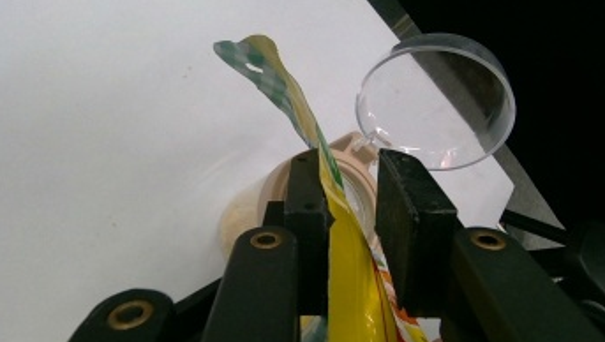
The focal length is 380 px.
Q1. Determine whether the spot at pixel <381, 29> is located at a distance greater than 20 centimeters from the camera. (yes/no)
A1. yes

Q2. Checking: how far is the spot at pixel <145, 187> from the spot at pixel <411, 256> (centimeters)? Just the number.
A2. 22.4

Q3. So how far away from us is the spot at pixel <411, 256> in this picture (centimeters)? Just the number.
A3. 7.8

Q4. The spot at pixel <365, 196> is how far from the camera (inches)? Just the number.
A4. 9.3

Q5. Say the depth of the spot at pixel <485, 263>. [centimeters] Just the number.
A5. 6.5

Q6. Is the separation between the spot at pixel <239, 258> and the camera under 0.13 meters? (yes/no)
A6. yes

